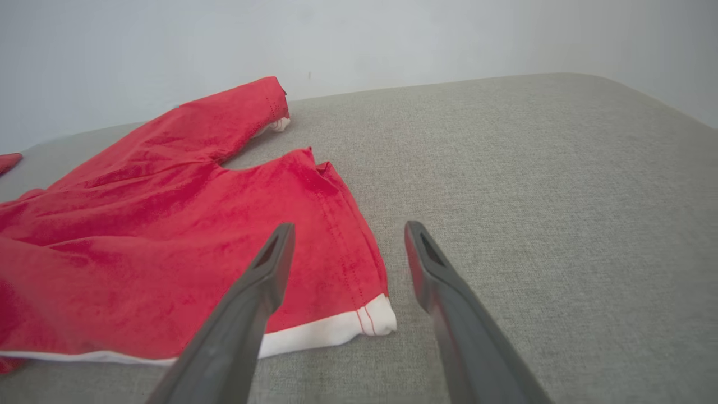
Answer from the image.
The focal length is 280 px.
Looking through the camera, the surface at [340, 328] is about 143 millimetres away.
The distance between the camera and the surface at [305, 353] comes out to 139 millimetres.
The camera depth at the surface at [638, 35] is 479 millimetres.
